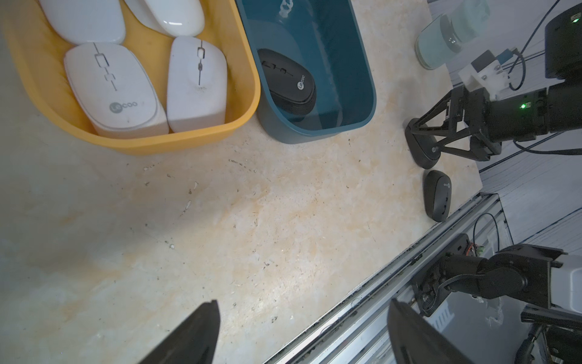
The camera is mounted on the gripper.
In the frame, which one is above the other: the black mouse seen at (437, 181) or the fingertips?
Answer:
the black mouse seen at (437, 181)
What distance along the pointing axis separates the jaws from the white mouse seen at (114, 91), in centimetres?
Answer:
13.2 cm
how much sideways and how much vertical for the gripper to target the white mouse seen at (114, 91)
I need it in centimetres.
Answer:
15.9 cm left and 8.0 cm up
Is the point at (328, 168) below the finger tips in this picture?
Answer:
no
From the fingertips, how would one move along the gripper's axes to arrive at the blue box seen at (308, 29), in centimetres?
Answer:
1.8 cm right, 15.5 cm up and 33.0 cm forward
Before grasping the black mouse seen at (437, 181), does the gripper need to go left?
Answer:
no
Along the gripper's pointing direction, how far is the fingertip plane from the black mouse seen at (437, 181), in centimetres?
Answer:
30.4 cm
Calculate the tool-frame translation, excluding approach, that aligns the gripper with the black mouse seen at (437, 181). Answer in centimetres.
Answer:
27.7 cm right and 7.7 cm down
